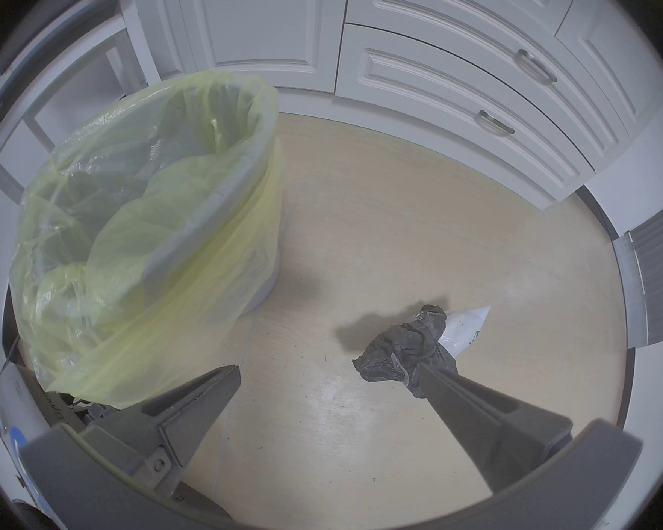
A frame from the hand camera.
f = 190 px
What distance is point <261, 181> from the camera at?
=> From where the picture was taken, point <261, 181> is about 100 millimeters away.
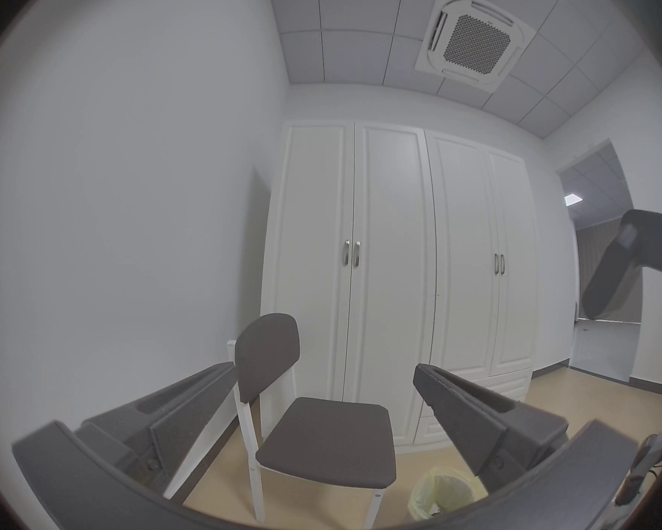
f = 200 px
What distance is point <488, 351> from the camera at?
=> From where the picture was taken, point <488, 351> is about 801 millimeters away.
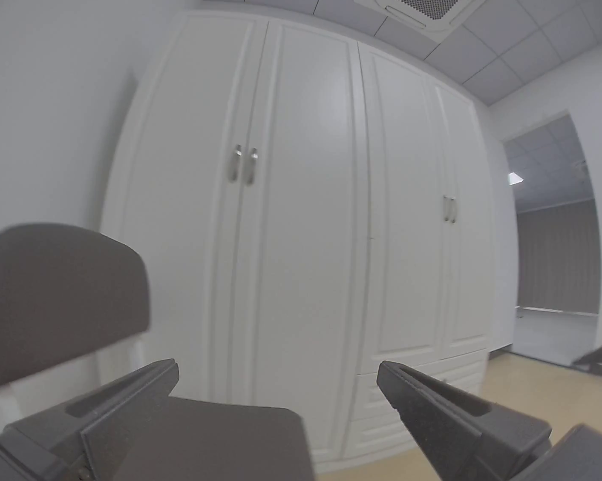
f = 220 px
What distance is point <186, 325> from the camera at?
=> From where the picture was taken, point <186, 325> is about 510 millimeters away.
